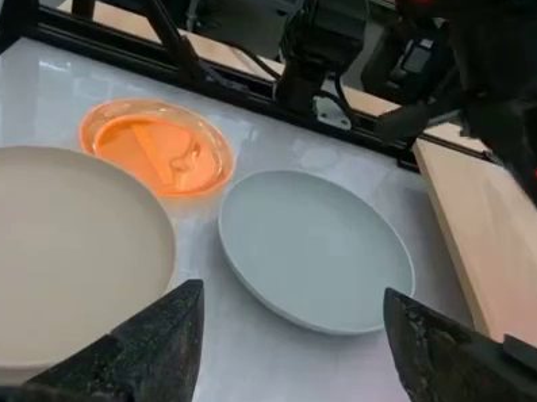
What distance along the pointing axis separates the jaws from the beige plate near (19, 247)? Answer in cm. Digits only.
19.6
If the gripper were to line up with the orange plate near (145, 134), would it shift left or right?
left
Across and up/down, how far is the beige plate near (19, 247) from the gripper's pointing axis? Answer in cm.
left: 17.5, down: 7.5
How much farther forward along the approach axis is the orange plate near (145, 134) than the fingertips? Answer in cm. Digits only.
37.1
